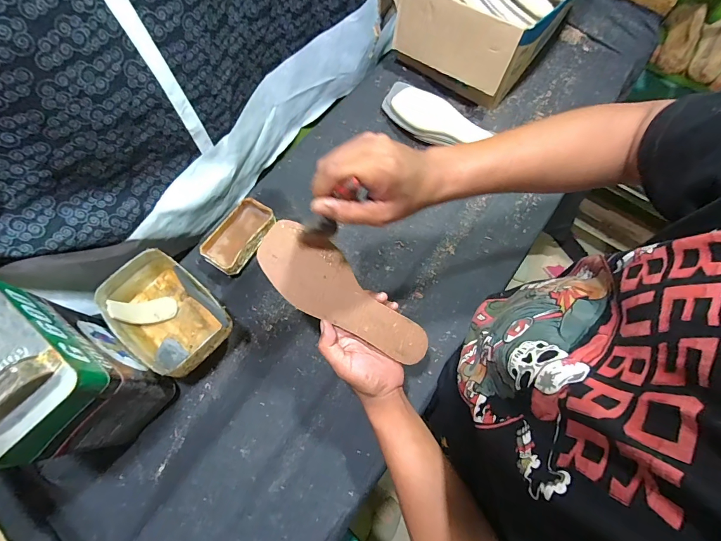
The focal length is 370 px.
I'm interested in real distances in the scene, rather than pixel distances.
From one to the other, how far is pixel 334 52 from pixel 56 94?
0.677 m

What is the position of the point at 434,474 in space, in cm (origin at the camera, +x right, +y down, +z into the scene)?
(8.1, 22.2, 40.0)

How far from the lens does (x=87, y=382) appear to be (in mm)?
360

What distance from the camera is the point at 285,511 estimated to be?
19.91 inches

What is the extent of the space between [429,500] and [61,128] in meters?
0.669

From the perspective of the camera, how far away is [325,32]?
890mm

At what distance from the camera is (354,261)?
63.2 cm

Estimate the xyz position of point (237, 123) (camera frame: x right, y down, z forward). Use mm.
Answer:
(-270, -324, 813)

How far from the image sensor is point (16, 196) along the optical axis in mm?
539

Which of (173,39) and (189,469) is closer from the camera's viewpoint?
(189,469)

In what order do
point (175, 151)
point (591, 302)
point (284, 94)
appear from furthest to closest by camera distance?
point (284, 94)
point (175, 151)
point (591, 302)

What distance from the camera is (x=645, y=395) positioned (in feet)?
0.718

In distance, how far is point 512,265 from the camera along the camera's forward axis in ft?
2.083

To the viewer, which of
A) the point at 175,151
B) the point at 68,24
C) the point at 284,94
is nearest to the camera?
the point at 68,24

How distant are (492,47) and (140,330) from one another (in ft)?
2.451

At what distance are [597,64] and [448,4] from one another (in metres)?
0.424

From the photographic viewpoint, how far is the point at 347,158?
30.4 centimetres

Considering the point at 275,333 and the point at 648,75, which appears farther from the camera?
the point at 648,75

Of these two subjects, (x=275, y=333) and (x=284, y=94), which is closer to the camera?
(x=275, y=333)

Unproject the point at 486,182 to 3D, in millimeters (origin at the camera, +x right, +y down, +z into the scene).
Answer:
(129, -90, 377)

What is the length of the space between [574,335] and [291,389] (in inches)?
15.62

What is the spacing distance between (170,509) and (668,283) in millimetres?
617

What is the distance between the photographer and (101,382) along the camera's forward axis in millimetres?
380
